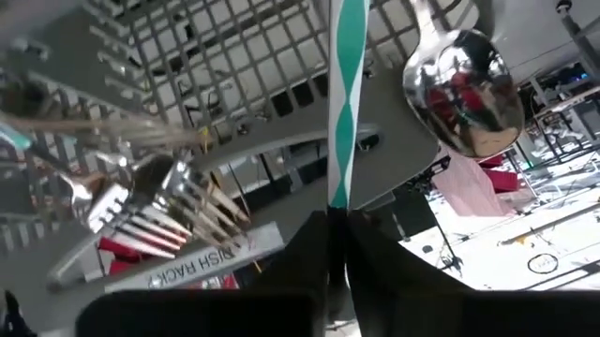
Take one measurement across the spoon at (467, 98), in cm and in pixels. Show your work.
Real span ~ 6.8 cm
Edges: (417, 23), (502, 150)
Apparent span = sqrt((502 - 417)**2 + (150 - 23)**2) = 153 px
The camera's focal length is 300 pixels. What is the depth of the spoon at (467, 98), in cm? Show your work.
Depth = focal length * real span / apparent span = 300 * 6.8 / 153 = 13.3 cm
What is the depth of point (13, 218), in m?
0.153
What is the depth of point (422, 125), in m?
0.145
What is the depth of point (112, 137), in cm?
15.2
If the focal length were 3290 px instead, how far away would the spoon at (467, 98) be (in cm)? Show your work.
Depth = focal length * real span / apparent span = 3290 * 6.8 / 153 = 146.2 cm
